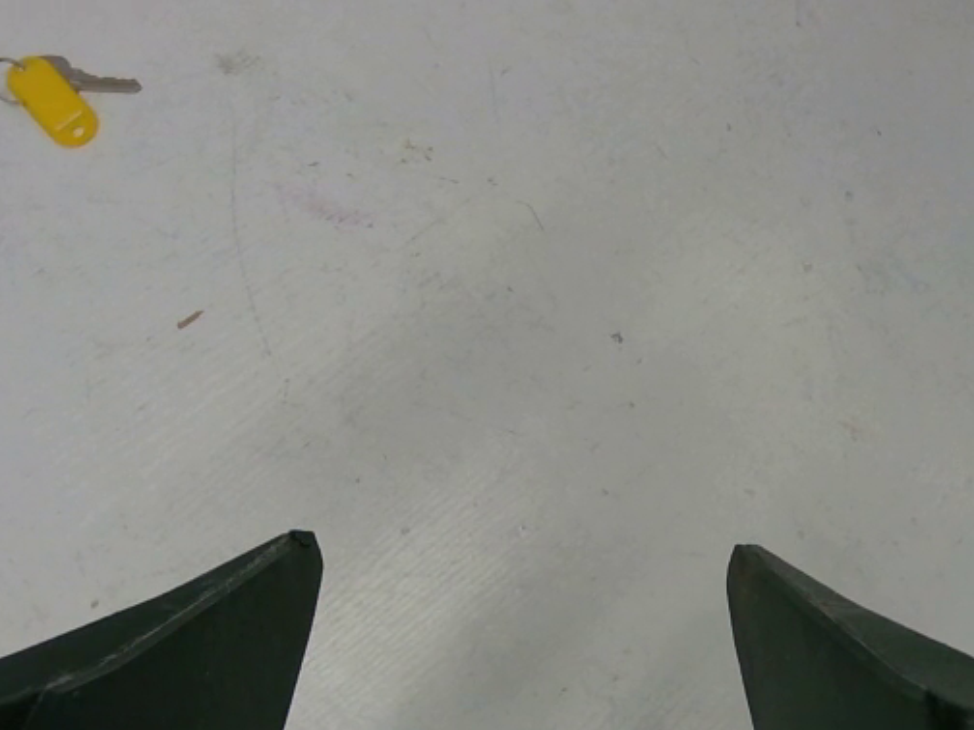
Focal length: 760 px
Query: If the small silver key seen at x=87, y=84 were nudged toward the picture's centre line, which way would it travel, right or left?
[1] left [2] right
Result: 2
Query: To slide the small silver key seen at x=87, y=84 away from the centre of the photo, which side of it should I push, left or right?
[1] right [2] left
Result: 1
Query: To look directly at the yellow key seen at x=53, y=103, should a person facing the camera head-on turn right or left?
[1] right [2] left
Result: 1
